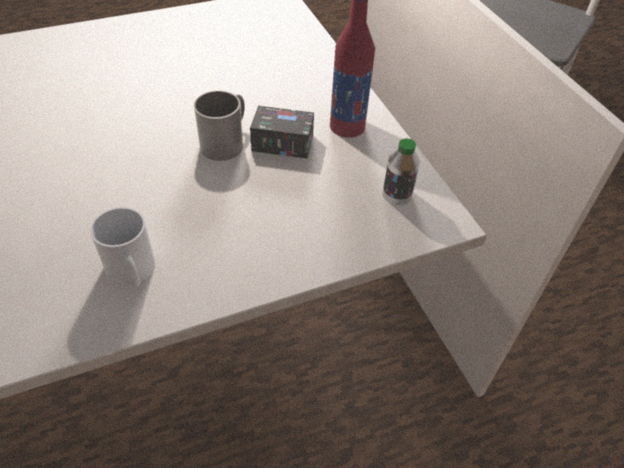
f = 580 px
1. From the viewpoint of this shot, is point [397, 194] under 23 inches away? Write 1 for yes and 0 for no.
0
2. Give the depth of the box at [281, 132] relative to the camera. (Unit: inches)
Depth: 43.8 inches.
3. How far does point [540, 307] sit from the mug at [220, 130]? (Unit: inches)
I'd say 51.4 inches.
4. Are the camera and the mug at [220, 130] separated by more than 60 inches? Write 1 for yes and 0 for no.
0
